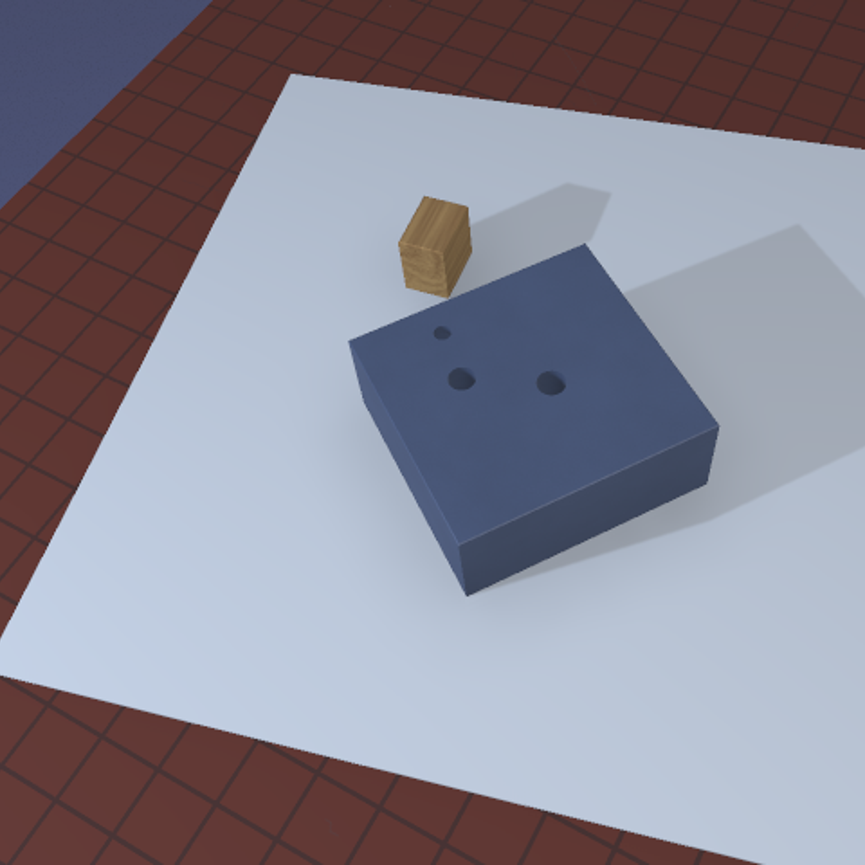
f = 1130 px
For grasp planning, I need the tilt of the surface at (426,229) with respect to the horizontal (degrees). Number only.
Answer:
0
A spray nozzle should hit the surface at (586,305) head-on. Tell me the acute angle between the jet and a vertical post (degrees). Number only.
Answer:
0
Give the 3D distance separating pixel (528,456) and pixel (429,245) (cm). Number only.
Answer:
12.5
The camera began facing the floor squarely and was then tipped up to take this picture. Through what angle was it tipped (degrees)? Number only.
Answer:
33
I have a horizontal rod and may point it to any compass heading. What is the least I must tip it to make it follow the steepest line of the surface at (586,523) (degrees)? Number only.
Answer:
90
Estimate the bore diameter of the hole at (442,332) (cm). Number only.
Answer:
0.7
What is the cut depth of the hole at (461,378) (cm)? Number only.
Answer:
1.4
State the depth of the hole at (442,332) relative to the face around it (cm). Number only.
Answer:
0.4
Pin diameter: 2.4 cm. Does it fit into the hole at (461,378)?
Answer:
No
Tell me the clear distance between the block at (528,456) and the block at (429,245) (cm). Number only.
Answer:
3.4
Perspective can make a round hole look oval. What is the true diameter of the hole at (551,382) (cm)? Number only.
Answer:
1.2
